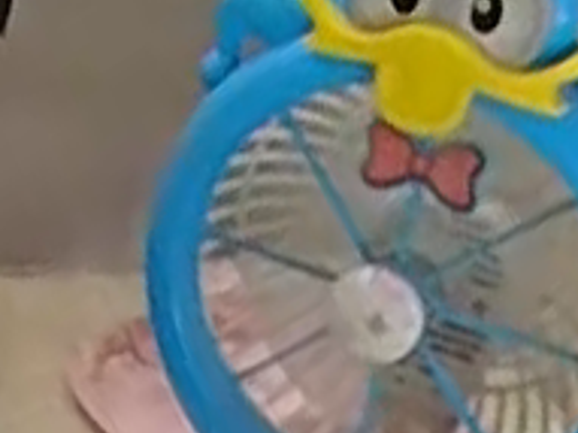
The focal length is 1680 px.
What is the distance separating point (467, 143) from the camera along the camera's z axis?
2.269 ft

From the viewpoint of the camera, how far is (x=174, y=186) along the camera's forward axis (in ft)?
2.362

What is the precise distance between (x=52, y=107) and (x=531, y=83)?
2.459ft

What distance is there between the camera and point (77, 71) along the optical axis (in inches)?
51.74

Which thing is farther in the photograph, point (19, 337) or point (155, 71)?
point (155, 71)

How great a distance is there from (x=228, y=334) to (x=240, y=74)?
15.2cm

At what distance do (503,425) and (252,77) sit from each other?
220mm

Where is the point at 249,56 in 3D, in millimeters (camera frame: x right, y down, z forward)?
(-17, -67, 711)

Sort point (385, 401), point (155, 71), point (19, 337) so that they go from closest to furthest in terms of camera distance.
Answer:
point (385, 401)
point (19, 337)
point (155, 71)

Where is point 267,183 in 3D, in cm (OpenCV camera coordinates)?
(-1.0, -1.6, 80.7)

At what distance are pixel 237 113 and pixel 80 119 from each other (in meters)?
0.671

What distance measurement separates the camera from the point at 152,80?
136.3 cm

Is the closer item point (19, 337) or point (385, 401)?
point (385, 401)

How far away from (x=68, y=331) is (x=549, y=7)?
37.9 centimetres

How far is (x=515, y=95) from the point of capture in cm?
65.6

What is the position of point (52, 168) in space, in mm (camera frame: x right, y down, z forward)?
(-198, -41, 1409)

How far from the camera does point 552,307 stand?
79.8 centimetres

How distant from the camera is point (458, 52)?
2.164 ft

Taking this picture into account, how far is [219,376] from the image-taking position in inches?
30.10

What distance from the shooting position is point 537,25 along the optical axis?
652 mm

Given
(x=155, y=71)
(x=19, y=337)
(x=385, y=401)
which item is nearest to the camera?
(x=385, y=401)

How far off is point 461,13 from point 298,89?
0.093 m
